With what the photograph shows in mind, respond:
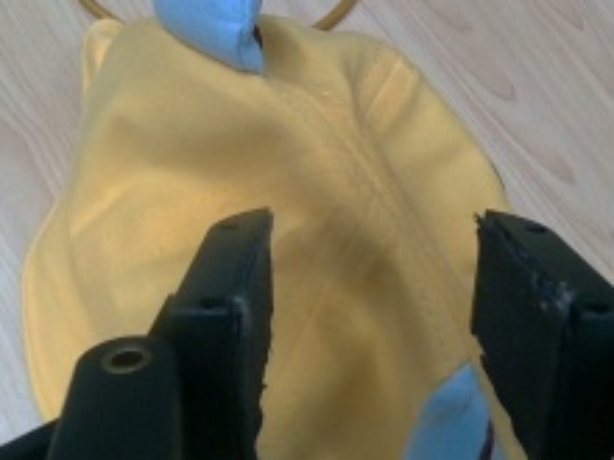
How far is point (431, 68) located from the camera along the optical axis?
29.8 centimetres

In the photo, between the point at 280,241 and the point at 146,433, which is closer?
the point at 146,433

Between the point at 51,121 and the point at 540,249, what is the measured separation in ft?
0.741

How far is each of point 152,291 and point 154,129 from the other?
4.5 centimetres

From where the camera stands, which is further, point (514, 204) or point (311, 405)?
point (514, 204)

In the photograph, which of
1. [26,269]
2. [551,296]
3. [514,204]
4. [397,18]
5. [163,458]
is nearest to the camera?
[163,458]

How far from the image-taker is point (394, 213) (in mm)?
128

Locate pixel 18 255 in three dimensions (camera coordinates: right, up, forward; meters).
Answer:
(-0.113, -0.010, 0.238)

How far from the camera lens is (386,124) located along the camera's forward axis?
157 mm

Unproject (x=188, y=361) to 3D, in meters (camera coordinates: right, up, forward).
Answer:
(-0.014, -0.016, 0.074)

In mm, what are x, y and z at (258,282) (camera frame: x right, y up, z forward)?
(-7, -8, 87)

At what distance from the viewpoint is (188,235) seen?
16.5 cm

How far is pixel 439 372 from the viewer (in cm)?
11.1

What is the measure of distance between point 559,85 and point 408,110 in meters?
0.182

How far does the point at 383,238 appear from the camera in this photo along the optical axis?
129 millimetres

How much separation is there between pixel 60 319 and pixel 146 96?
3.96 inches

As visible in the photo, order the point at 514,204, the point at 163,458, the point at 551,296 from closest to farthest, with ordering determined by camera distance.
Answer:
the point at 163,458
the point at 551,296
the point at 514,204

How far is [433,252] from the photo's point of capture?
12.7 cm

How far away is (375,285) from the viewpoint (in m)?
0.137

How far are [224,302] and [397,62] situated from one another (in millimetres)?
111

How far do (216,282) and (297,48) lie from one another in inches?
3.30

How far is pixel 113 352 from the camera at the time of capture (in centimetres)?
7.1

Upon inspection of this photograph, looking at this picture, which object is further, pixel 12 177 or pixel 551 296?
pixel 12 177
